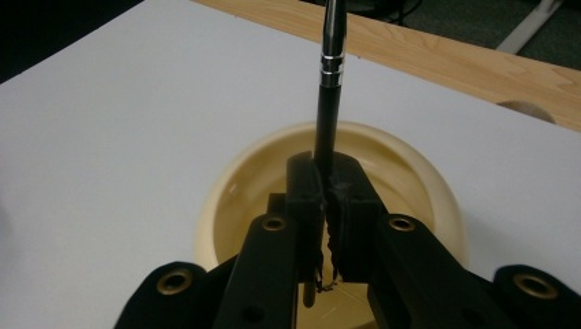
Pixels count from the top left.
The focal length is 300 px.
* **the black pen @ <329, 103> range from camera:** 8.4 cm
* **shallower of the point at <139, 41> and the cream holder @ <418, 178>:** the cream holder @ <418, 178>
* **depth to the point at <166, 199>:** 24.7 cm
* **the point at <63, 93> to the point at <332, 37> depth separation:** 29.6 cm
